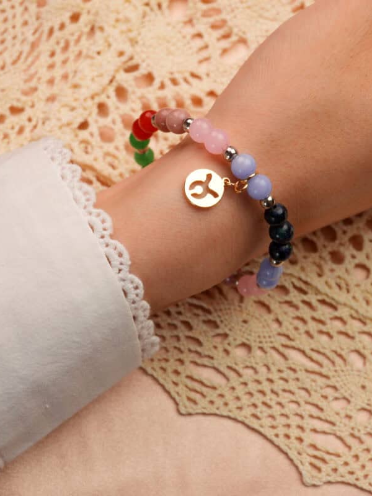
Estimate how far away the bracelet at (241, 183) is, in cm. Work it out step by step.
Edge pixels: (143, 111), (279, 281)
Physical size ≈ 8.0 cm
Apparent size = √((279 - 143)² + (281 - 111)²) = 218 px
Focal length ≈ 860 px
Distance = focal length × physical size / apparent size = 860 × 8.0 / 218 = 31.6 cm
